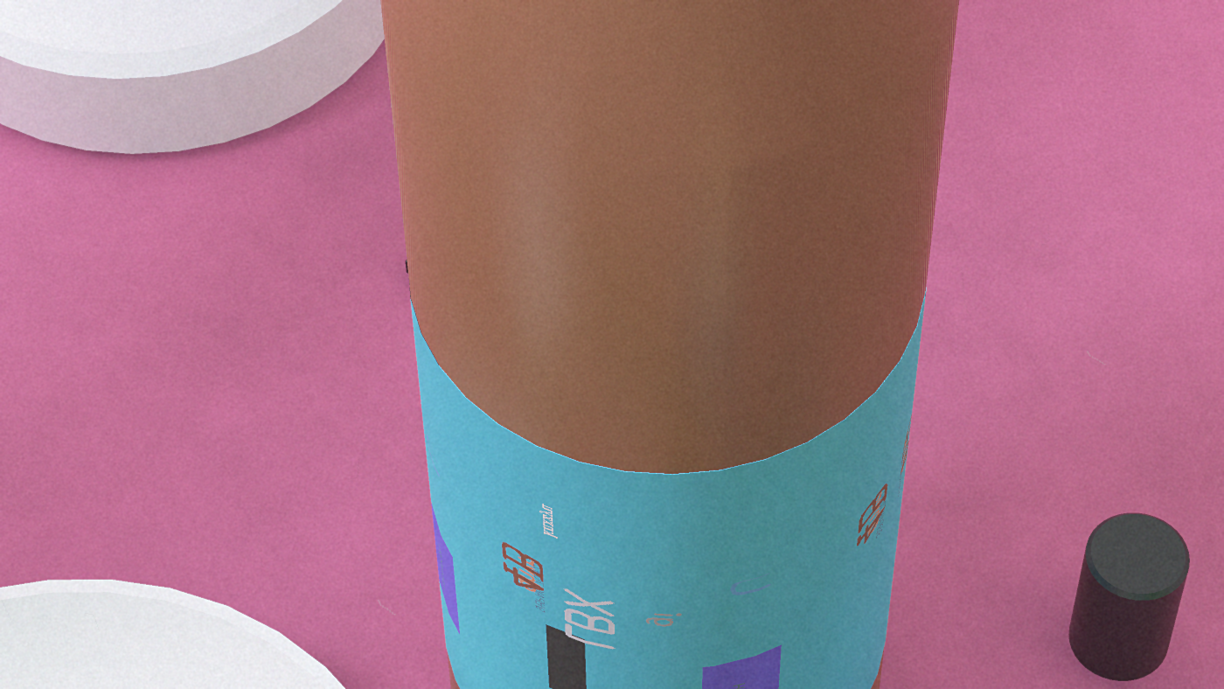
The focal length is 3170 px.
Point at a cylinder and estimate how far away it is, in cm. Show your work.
Position in the image: (1128, 596)
Endpoints: (1078, 586), (1178, 607)
Size in the image = sqrt((1178 - 1078)**2 + (607 - 586)**2) = 102 px
Physical size ~ 2.1 cm
Depth = focal length * physical size / size in the image = 3170 * 2.1 / 102 = 65.3 cm
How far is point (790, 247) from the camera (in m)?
0.470
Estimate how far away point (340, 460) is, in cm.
70.2
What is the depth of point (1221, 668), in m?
0.668
